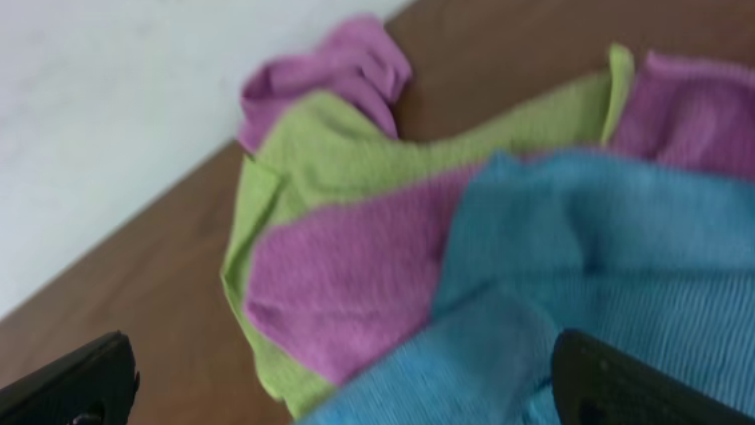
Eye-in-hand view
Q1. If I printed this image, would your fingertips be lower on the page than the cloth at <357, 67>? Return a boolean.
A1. True

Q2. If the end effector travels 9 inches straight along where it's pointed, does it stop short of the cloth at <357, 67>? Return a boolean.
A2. True

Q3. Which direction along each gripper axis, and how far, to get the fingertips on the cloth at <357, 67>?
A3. Right by 0.6 inches, up by 1.1 inches, forward by 12.1 inches

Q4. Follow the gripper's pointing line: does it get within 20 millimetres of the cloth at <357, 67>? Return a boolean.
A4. False

